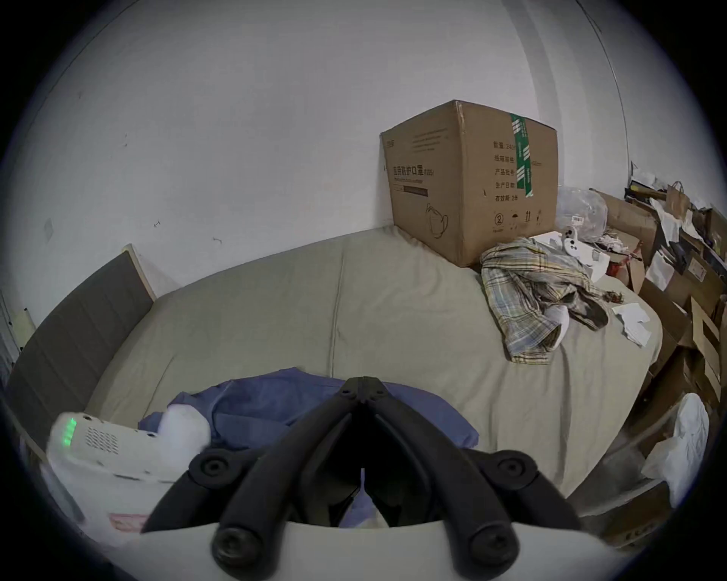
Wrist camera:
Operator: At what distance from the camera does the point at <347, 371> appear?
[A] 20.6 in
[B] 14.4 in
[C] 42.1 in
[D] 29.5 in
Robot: B
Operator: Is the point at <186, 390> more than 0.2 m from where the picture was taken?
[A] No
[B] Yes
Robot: B
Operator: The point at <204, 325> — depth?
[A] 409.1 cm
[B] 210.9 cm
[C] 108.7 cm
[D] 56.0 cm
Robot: D
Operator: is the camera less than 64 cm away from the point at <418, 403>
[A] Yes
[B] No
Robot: A
